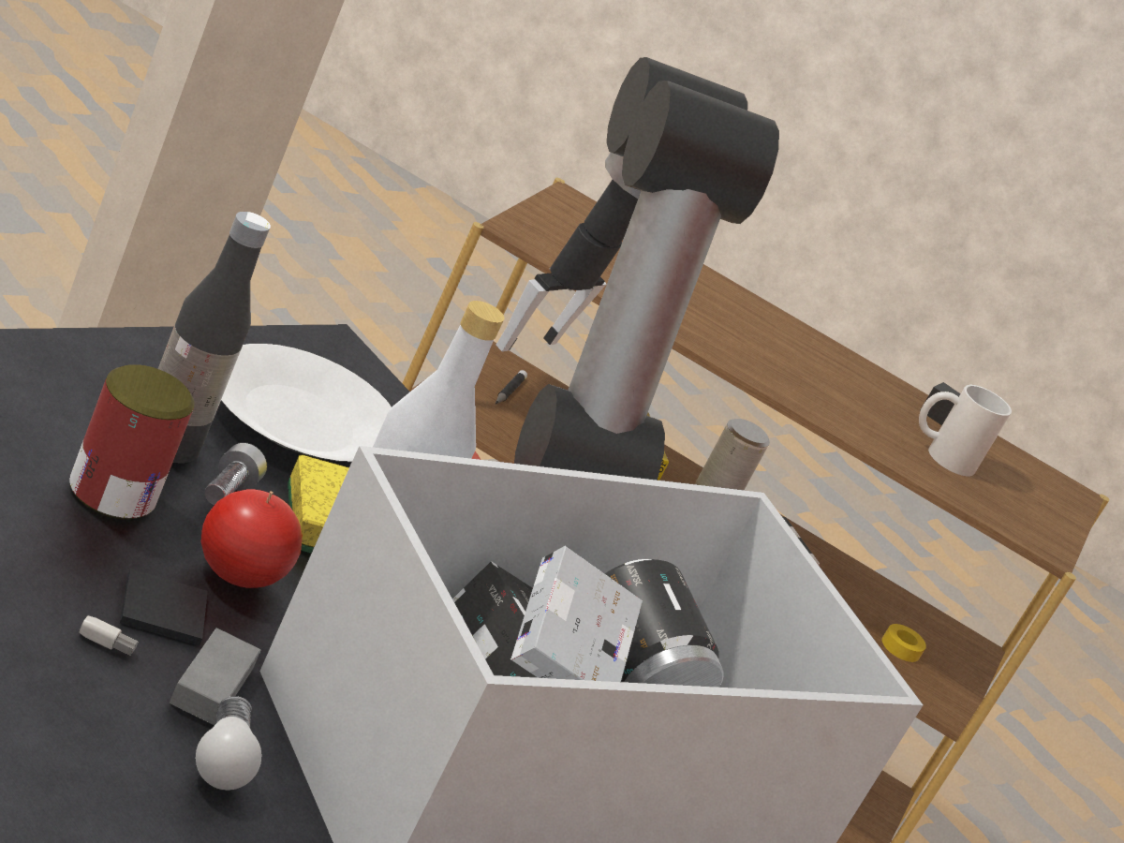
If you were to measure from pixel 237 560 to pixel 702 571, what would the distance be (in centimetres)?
38.6

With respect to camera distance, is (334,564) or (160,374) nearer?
(334,564)

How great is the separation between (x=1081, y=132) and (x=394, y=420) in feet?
10.144

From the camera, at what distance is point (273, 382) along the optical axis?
2.026 m

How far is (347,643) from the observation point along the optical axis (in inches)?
60.49

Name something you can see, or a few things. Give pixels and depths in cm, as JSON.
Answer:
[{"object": "bulb", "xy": [229, 746], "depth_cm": 149.6}, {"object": "box", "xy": [214, 675], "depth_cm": 159.0}]

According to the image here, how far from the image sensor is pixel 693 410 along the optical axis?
4.600 m

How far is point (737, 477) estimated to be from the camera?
2.976 metres

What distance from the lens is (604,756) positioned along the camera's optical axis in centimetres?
146.3

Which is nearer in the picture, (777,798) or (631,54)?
(777,798)

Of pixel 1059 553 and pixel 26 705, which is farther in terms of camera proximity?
pixel 1059 553

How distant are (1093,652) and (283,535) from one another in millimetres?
3046

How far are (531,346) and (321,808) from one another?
303.1 centimetres

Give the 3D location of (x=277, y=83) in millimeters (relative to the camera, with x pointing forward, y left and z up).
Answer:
(3144, 422, 501)

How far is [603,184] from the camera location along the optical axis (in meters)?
4.884

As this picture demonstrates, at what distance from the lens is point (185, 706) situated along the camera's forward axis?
157.3cm

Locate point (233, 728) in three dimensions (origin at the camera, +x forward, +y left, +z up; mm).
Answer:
(1509, 234, -218)

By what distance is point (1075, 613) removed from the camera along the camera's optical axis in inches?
178.50
